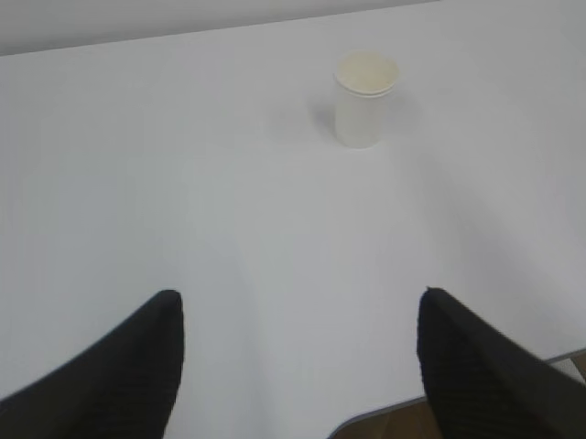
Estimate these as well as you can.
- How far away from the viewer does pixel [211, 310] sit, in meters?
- around 0.38 meters
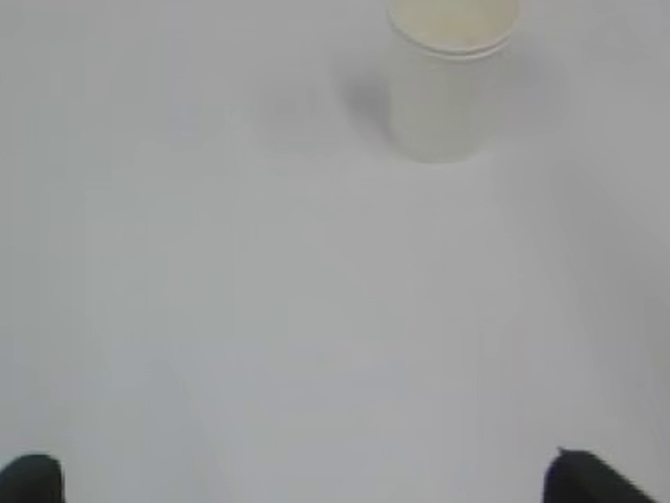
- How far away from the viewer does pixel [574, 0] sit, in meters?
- around 0.62 meters
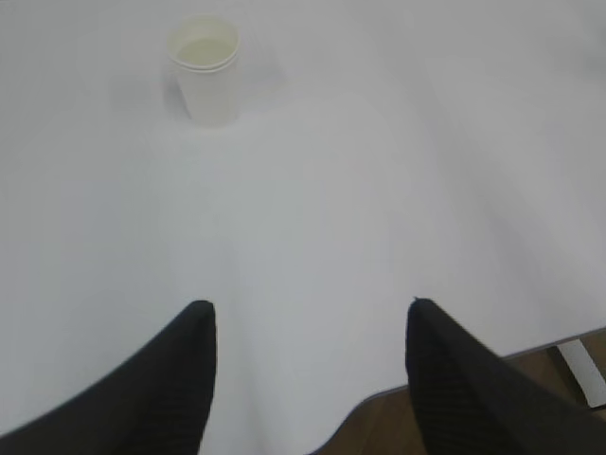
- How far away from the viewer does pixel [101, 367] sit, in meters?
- around 0.34 meters
